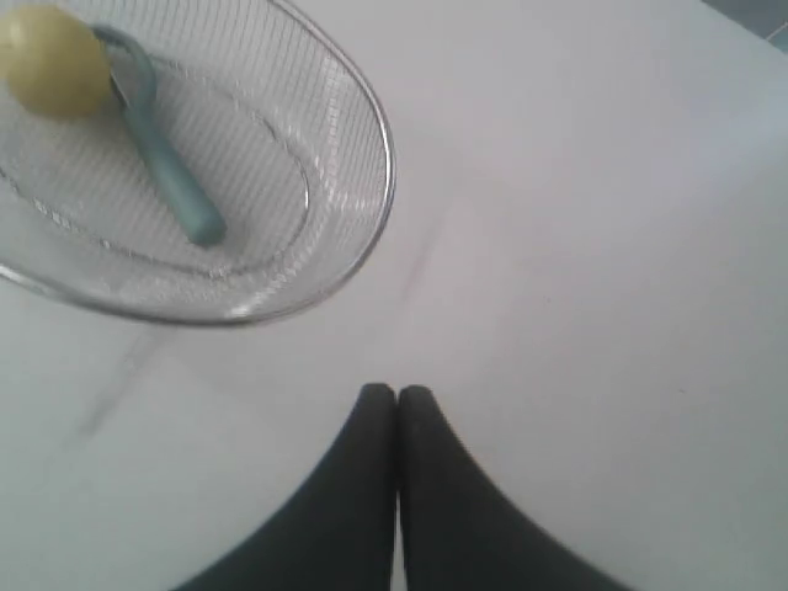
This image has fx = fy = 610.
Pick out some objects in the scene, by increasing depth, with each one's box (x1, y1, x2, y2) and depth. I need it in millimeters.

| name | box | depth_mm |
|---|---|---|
| yellow ball | [0, 5, 111, 118] | 351 |
| teal peeler | [92, 25, 227, 247] | 368 |
| metal mesh basket | [0, 0, 394, 324] | 421 |

